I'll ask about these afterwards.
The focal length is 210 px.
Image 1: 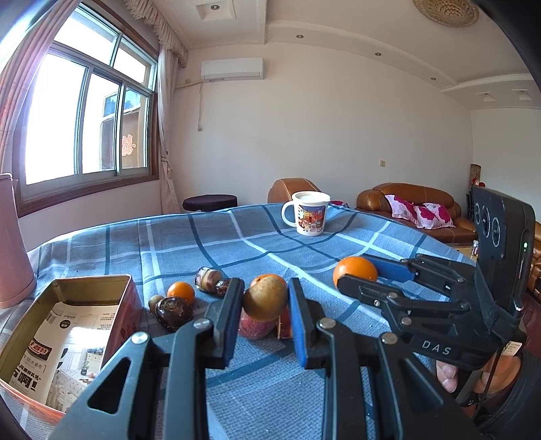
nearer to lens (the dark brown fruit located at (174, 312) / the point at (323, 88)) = The dark brown fruit located at (174, 312).
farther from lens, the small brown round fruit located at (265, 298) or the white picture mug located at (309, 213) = The white picture mug.
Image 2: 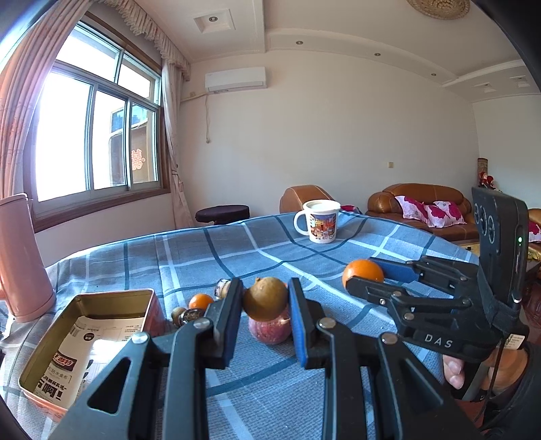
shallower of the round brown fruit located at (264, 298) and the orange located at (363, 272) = The round brown fruit.
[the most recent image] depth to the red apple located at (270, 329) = 0.2 meters.
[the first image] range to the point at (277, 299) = 0.1 meters.
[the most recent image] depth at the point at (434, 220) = 1.8 meters.
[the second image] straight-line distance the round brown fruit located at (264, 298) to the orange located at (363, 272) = 0.1 meters.
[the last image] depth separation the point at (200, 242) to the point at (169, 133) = 1.6 meters.
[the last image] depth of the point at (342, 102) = 2.3 meters.
